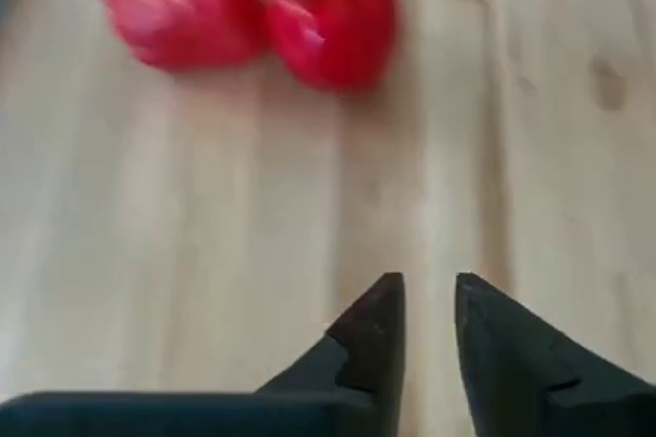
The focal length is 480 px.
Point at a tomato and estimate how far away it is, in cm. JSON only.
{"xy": [182, 2], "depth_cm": 20.8}
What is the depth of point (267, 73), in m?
0.260
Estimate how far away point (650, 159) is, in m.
0.257
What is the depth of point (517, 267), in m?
0.231
